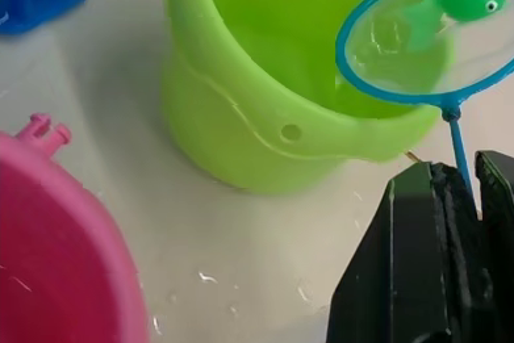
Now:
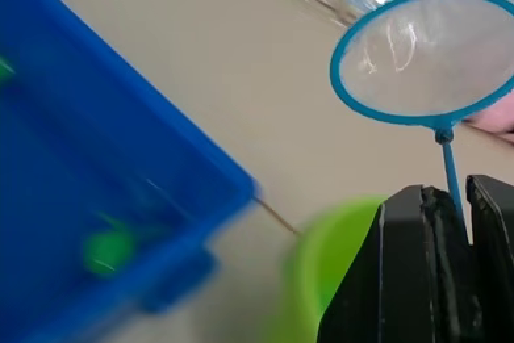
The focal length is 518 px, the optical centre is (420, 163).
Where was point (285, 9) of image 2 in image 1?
out of view
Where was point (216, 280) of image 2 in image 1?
[92, 5]
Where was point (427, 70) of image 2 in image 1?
out of view
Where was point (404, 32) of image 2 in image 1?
out of view
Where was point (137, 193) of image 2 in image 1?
out of view
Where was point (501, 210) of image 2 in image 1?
on the gripper
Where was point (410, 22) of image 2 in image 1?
out of view
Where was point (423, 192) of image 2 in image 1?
on the gripper
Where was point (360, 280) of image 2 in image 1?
on the gripper
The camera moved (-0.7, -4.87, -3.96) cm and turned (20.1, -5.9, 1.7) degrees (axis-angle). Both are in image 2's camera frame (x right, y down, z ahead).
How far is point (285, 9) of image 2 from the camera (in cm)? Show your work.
In image 1: out of view, so can't triangulate
Depth ≈ 53.7 cm
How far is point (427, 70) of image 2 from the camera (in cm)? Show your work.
In image 1: out of view, so can't triangulate
Depth ≈ 18.2 cm
